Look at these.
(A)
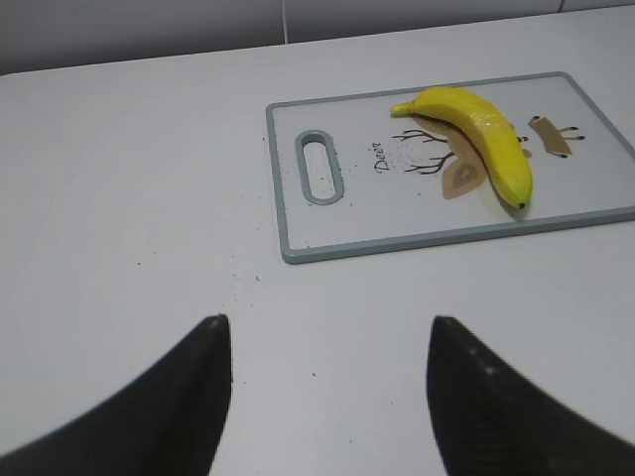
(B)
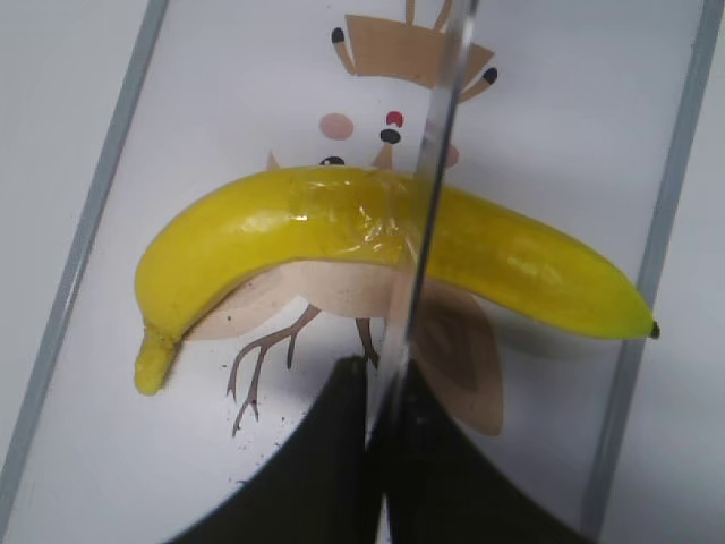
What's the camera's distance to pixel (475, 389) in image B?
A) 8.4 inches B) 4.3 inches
A)
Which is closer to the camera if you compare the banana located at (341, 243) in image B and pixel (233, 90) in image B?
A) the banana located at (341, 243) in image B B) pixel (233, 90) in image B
A)
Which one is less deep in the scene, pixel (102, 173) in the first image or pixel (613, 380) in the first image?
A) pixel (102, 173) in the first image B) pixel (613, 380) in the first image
B)
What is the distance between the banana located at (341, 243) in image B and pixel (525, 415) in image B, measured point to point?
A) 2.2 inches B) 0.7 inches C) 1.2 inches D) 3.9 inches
D)
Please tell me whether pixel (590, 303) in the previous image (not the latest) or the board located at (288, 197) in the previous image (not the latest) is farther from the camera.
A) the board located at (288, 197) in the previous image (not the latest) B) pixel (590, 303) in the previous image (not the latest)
A)
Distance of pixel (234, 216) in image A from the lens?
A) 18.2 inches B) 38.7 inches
A)
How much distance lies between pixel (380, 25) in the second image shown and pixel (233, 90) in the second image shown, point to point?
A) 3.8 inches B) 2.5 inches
B)
